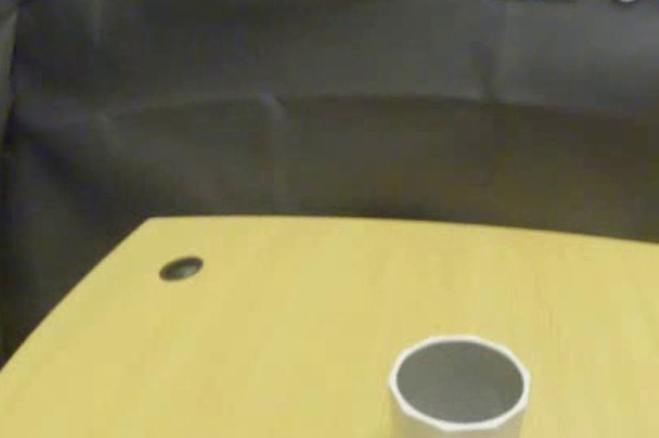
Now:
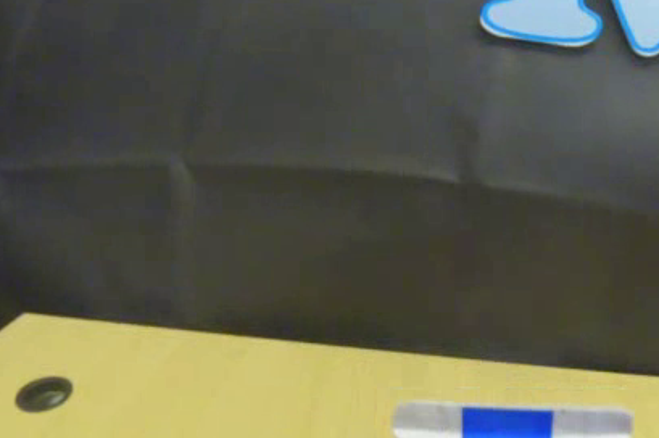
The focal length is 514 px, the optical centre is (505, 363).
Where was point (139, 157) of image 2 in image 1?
[232, 97]
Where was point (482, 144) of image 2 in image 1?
[500, 72]
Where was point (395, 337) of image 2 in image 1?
[444, 218]
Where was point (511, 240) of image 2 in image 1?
[528, 142]
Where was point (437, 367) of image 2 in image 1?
[477, 242]
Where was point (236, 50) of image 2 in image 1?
[300, 14]
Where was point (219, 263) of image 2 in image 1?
[305, 170]
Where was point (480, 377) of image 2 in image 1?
[511, 249]
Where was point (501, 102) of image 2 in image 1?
[512, 40]
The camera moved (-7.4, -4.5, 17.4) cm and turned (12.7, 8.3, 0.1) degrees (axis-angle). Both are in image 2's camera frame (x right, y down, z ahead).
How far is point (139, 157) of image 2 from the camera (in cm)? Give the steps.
Same point in image 1: (232, 97)
Lens distortion: too large to triangulate
Depth ≈ 42.4 cm
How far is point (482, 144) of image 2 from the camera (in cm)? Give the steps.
Same point in image 1: (500, 72)
Lens distortion: too large to triangulate
Depth ≈ 48.5 cm
